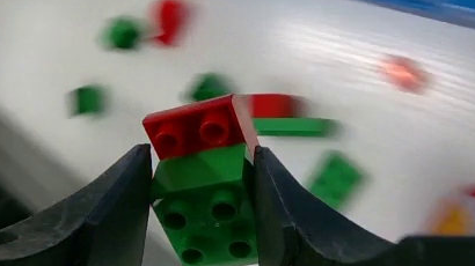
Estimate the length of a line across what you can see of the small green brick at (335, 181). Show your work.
Physical size: about 3.0 cm
Edge pixels: (318, 167), (351, 193)
Apparent size = sqrt((351 - 318)^2 + (193 - 167)^2) = 42 px
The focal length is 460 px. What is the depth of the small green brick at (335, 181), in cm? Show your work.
Distance = focal length * physical size / apparent size = 460 * 3.0 / 42 = 32.9 cm
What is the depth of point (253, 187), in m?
0.133
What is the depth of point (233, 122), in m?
0.144
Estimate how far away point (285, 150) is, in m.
0.372
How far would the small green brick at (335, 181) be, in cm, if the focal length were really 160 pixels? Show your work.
Distance = focal length * physical size / apparent size = 160 * 3.0 / 42 = 11.4 cm
